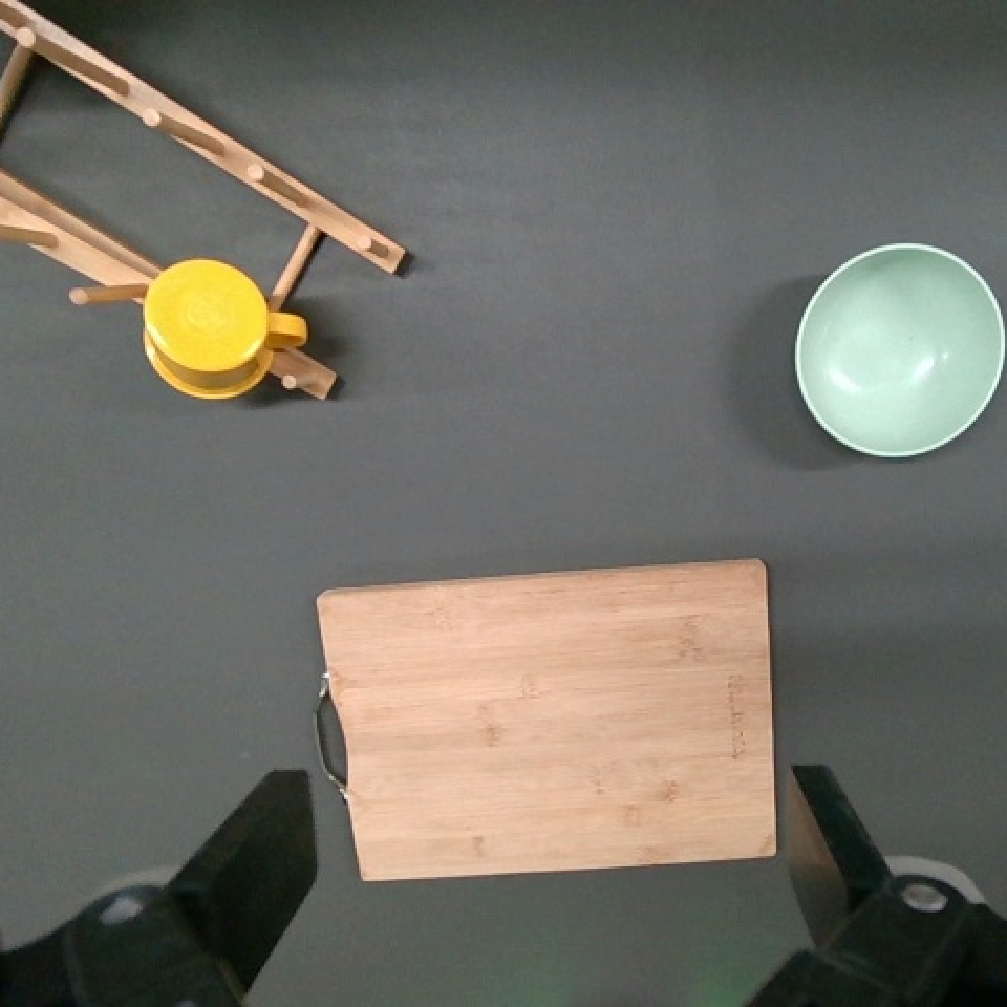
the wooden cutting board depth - 61.6 cm
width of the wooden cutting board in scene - 32.4 cm
